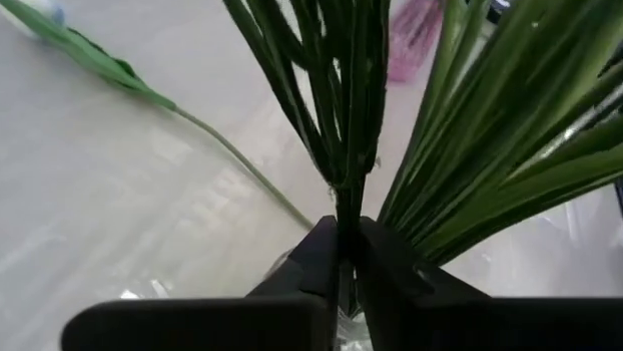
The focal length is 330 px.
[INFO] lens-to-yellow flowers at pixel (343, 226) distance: 3.8 inches
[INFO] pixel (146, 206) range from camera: 8.5 inches
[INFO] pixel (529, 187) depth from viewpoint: 3.5 inches
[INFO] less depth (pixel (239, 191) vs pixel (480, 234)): pixel (480, 234)
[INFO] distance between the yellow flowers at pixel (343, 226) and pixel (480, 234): 1.7 inches
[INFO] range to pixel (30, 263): 7.0 inches
